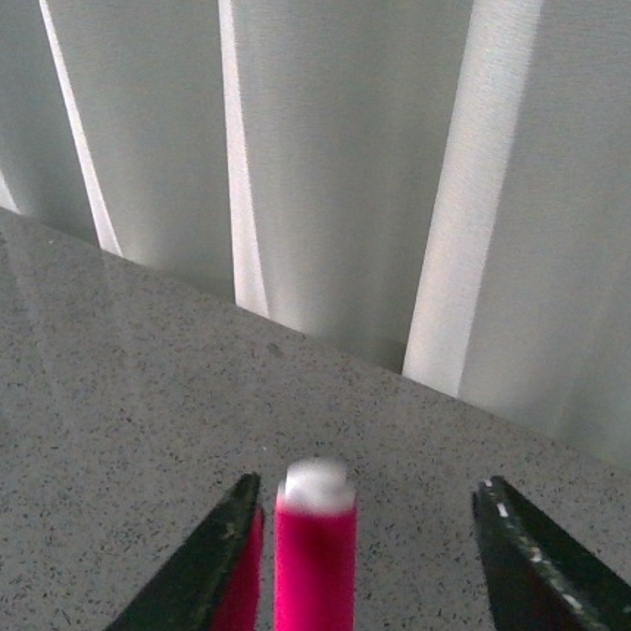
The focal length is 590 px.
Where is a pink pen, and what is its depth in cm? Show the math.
Pixel: (318, 625)
Endpoints: (276, 582), (354, 583)
Size in the image = sqrt((354 - 276)^2 + (583 - 582)^2) = 78 px
True size: about 1.4 cm
Distance from the camera = focal length * true size / size in the image = 590 * 1.4 / 78 = 10.6 cm
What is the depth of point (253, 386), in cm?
37.1
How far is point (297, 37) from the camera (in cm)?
29.3
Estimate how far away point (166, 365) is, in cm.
38.4
